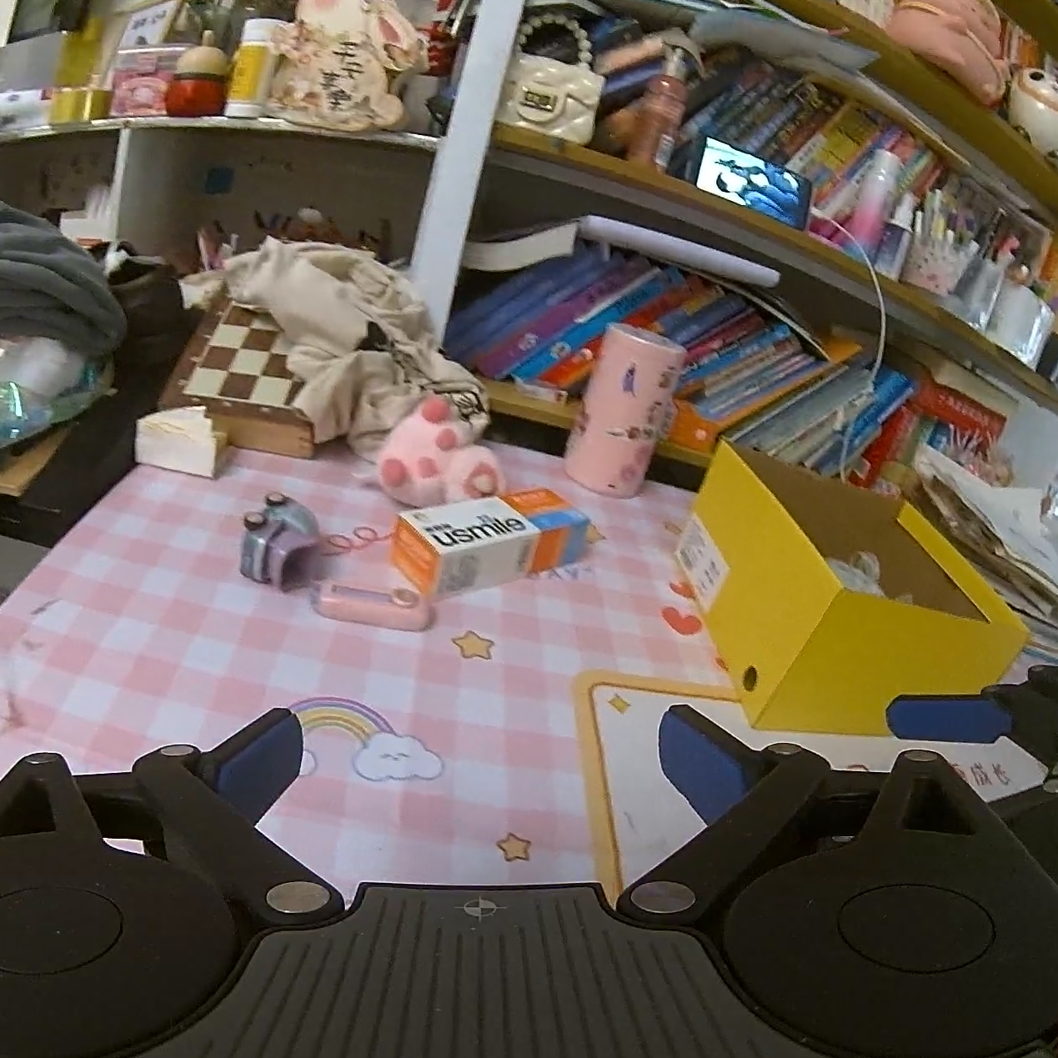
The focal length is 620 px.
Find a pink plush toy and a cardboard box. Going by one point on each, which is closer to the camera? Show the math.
Pink plush toy: at (432, 461), depth ≈ 47.3 cm
Cardboard box: at (816, 653), depth ≈ 34.4 cm
Comparison: 34.4 < 47.3
Closer: cardboard box
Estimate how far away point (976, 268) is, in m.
0.515
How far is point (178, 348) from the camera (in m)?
0.520
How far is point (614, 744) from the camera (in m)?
0.345
